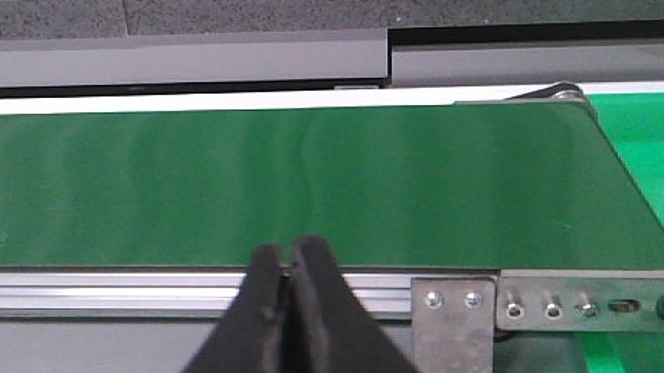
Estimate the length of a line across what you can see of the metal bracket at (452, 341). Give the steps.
True span ~ 3.2 cm
Edge pixels: (414, 341), (493, 341)
Apparent span = 493 - 414 = 79 px
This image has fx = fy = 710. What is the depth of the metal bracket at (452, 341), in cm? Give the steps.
Depth = focal length * true span / apparent span = 710 * 3.2 / 79 = 28.8 cm
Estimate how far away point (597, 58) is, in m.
0.59
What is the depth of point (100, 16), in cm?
59.7
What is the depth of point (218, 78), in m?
0.63
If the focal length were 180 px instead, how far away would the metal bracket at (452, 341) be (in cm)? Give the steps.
Depth = focal length * true span / apparent span = 180 * 3.2 / 79 = 7.3 cm
